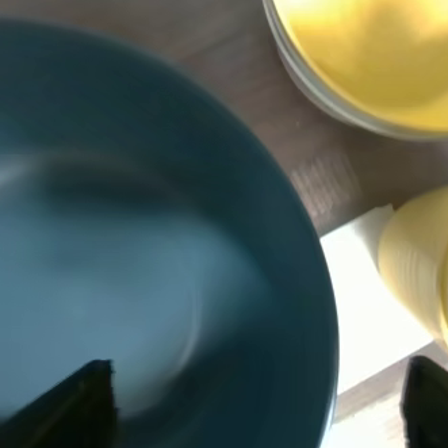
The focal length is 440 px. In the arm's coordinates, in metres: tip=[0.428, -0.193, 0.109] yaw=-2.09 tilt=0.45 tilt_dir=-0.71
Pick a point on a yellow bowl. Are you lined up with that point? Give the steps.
Yellow bowl: at (440, 54)
Spot straight below the gripper: (223, 293)
Gap right in the picture ≈ 0.098 m
Gap up in the picture ≈ 0.111 m
Picture right, in the arm's axes = (cos(yaw), sin(yaw)) = (cos(-2.09), sin(-2.09)) = (-0.496, -0.868)
Picture up, in the arm's axes = (-sin(yaw), cos(yaw)) = (0.868, -0.496)
Move = gap right × picture right + gap up × picture up = 0.098 × (-0.496, -0.868) + 0.111 × (0.868, -0.496) = (0.048, -0.140) m
New position = tip + move = (0.428, -0.193) + (0.048, -0.140) = (0.476, -0.333) m
Length of the move = √(0.048² + (-0.140)²) = 0.148 m
Lined up (within 0.02 m)? 0.148 ≥ 0.02, so no
